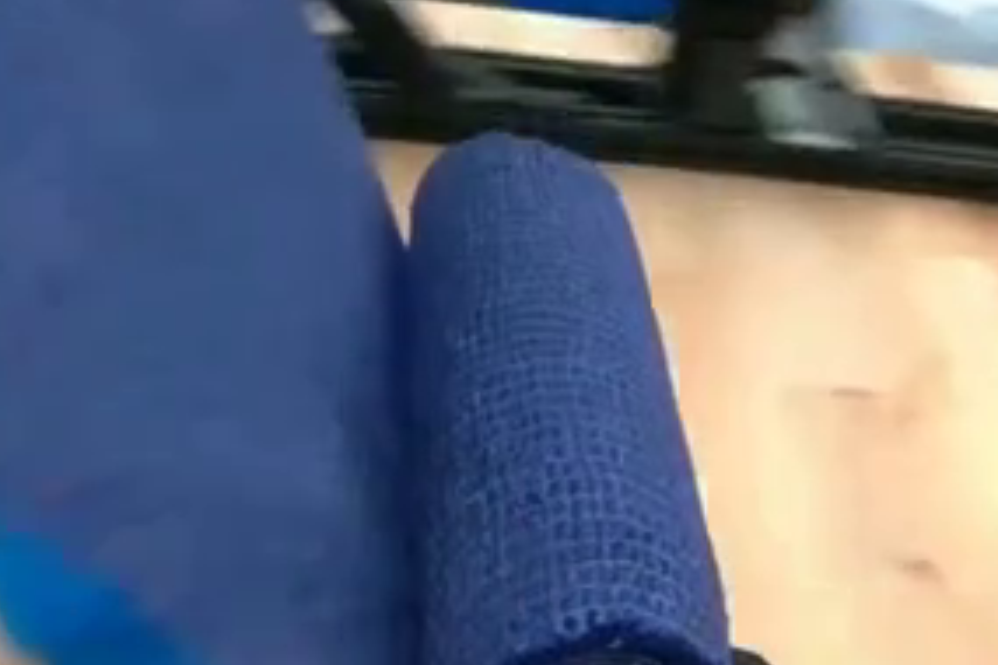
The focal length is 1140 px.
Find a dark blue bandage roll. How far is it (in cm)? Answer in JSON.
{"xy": [572, 582], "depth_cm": 9.4}
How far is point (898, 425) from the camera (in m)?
0.437
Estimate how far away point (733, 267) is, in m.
0.504
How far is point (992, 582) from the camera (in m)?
0.381
